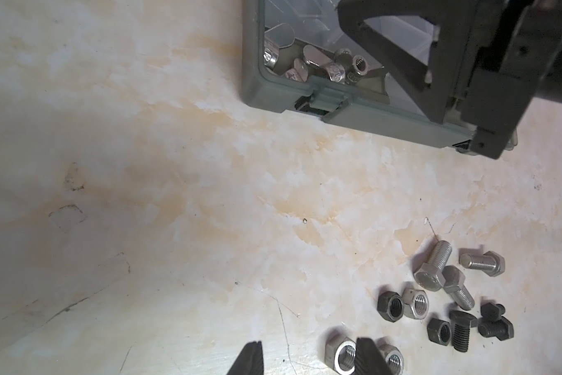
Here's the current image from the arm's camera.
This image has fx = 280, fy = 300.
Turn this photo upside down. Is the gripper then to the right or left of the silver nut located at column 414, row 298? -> right
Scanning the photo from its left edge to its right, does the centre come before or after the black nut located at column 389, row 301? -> before
